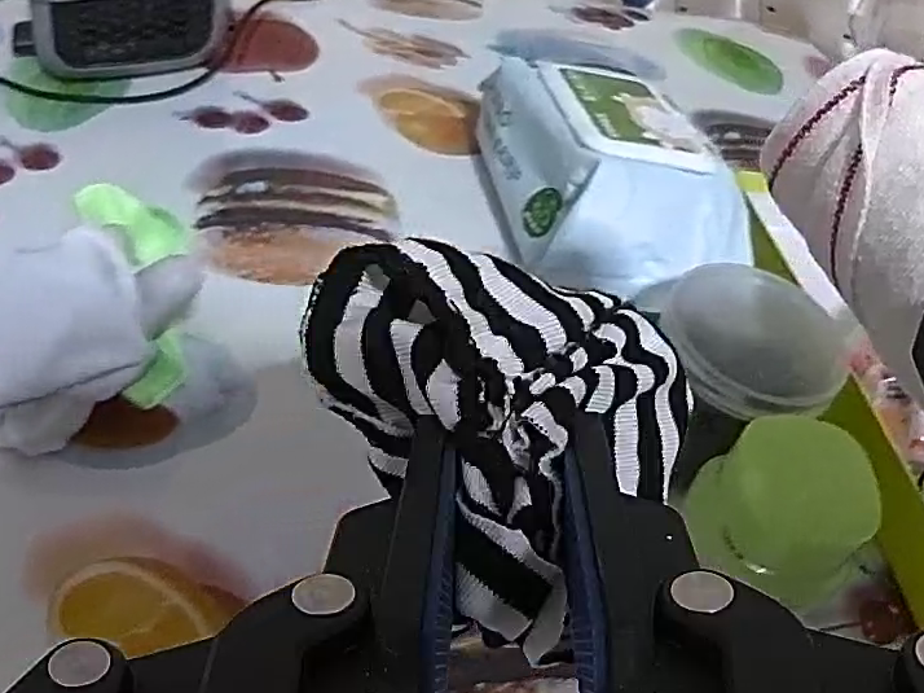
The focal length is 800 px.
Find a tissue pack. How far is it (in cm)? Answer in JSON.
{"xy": [614, 197], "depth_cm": 31.5}
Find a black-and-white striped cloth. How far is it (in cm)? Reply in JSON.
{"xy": [412, 332], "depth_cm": 12.2}
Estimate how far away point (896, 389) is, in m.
0.29
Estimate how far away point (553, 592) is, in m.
0.11
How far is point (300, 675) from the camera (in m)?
0.07
